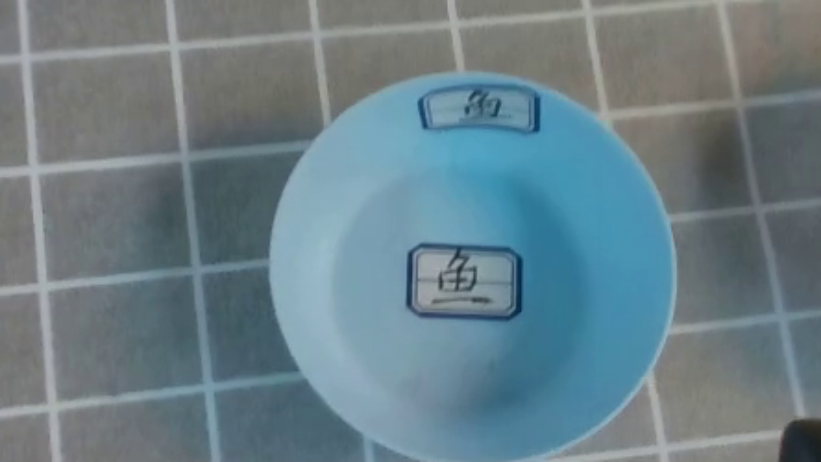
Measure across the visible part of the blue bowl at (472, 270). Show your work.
True span ≈ 13.3 cm
Opposite edges: (270, 269), (673, 269)
Span in the image = 673 − 270 = 403 px
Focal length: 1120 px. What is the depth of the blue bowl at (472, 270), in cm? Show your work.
Distance from the camera = focal length × true span / span in the image = 1120 × 13.3 / 403 = 37.0 cm
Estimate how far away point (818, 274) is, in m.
0.41
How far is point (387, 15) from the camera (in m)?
0.41
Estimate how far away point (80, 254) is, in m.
0.38
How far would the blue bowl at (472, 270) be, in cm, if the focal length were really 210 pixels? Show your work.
Distance from the camera = focal length × true span / span in the image = 210 × 13.3 / 403 = 6.9 cm
